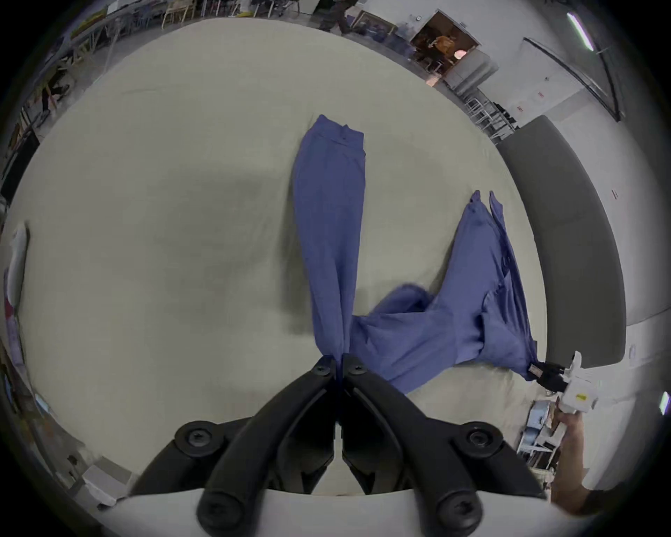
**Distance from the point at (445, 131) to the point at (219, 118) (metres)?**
0.672 metres

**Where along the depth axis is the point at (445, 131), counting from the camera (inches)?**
19.9 inches

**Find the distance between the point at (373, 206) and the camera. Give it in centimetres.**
27.7 centimetres

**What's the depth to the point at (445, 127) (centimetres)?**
51.8 centimetres

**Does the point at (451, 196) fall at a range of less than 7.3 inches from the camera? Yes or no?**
no

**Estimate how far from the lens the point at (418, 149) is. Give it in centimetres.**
37.3 centimetres

